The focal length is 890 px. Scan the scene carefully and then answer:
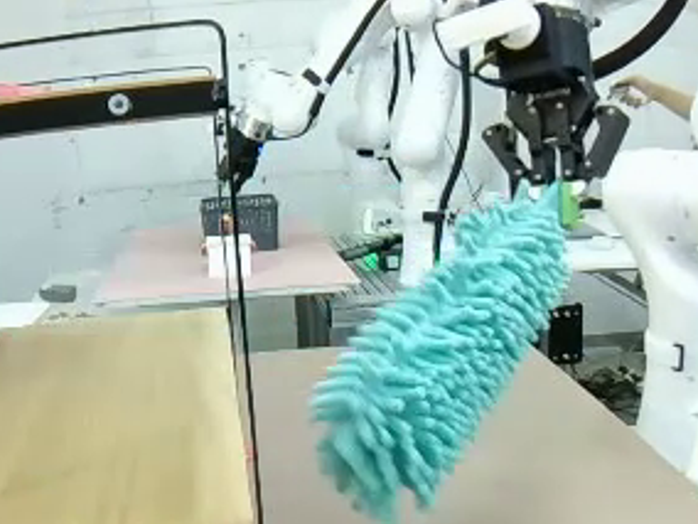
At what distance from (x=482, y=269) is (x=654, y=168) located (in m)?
0.561

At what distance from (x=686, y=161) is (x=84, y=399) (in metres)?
0.786

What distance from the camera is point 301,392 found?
0.991 metres

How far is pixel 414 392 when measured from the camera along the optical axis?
50.2cm

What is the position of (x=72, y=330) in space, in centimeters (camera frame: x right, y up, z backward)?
(-21.7, -5.2, -67.7)

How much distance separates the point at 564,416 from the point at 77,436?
1.939 feet

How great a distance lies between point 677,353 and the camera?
1.023 meters

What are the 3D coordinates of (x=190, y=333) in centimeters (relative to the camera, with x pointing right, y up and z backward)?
(-11.7, -5.2, -65.2)

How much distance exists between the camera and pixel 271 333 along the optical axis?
2.249 m

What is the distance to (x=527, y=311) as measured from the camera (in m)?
0.595

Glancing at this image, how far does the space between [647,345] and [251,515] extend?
818 millimetres

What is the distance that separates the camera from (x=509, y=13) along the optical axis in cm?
69.6

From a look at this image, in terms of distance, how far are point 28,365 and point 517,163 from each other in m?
0.433

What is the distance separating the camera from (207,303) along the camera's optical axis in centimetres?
186.2

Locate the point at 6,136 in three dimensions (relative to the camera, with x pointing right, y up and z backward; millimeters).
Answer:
(-122, 48, -304)

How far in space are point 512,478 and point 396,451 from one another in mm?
305

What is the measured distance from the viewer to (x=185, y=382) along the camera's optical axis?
0.538 metres

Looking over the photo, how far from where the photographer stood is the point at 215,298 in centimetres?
188.6
